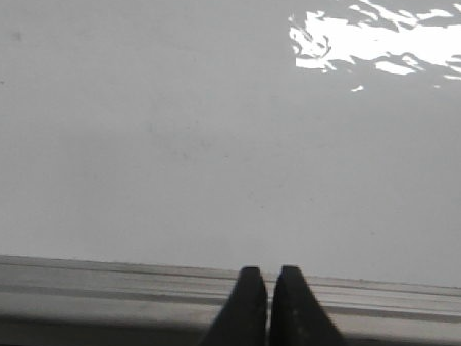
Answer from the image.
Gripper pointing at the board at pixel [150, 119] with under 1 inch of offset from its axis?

No.

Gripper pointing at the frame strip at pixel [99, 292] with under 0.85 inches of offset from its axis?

No.

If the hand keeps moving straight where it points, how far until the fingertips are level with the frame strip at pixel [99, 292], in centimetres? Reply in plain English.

Only counting the approach direction, the frame strip at pixel [99, 292] is forward of the fingertip plane by 2.5 centimetres.

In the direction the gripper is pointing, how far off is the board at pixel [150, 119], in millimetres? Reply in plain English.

For the fingertips to be even with the board at pixel [150, 119], the arm must advance 71 millimetres.

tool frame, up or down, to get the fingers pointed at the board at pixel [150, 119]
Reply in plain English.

To aim directly at the board at pixel [150, 119], the end effector must shift, in its own frame, up.

